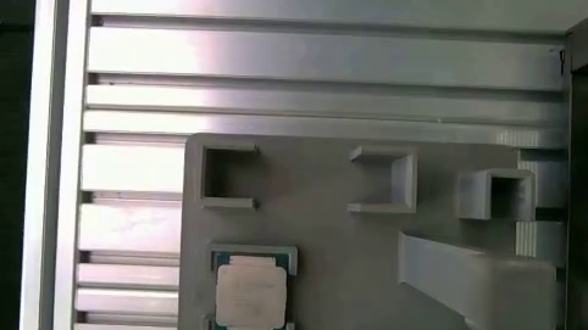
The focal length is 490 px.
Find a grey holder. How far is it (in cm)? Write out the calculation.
Position in the image: (505, 295)
Edge pixels: (468, 325), (483, 251)
Apparent size = sqrt((483 - 468)**2 + (325 - 251)**2) = 76 px
Physical size ~ 2.9 cm
Distance = focal length * physical size / apparent size = 490 * 2.9 / 76 = 18.7 cm
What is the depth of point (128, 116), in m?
0.33
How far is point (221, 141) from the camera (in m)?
0.28
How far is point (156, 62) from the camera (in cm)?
32.6
